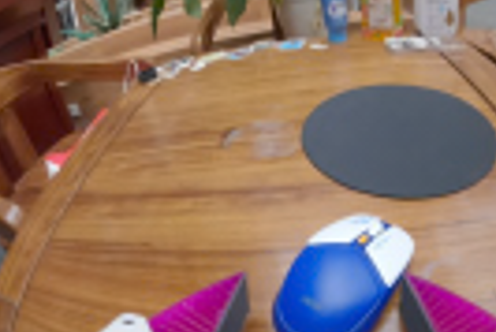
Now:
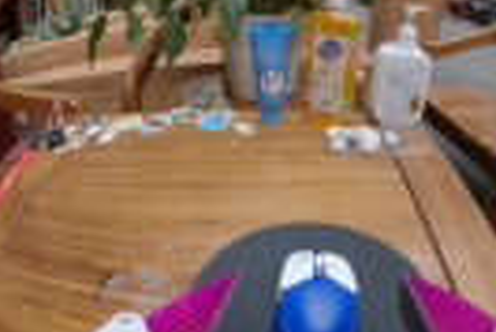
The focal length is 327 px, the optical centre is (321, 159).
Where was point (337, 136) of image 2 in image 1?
[393, 42]
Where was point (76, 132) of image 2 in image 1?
[166, 69]
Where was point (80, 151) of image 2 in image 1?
[174, 79]
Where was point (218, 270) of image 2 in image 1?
[323, 112]
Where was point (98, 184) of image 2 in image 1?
[203, 90]
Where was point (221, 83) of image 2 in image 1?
hidden
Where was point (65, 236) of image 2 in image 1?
[180, 121]
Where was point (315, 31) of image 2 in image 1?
out of view
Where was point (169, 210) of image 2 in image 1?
[273, 91]
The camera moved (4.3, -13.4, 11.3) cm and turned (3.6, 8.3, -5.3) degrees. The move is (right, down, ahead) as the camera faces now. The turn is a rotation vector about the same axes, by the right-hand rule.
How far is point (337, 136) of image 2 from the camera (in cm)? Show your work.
Match in image 1: (393, 42)
Lens distortion: too large to triangulate
Depth by eye ≈ 47.3 cm
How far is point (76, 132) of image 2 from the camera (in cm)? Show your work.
Match in image 1: (166, 69)
Lens distortion: too large to triangulate
Depth by eye ≈ 45.5 cm
